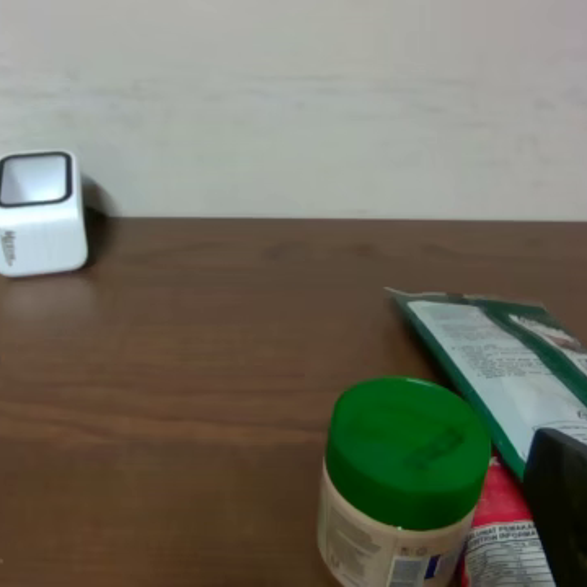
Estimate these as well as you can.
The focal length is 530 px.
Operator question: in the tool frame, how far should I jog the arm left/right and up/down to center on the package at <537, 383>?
161 mm to the right; 99 mm down
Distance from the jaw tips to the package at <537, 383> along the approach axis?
177 mm
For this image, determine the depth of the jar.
208 mm
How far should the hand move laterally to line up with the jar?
62 mm to the right
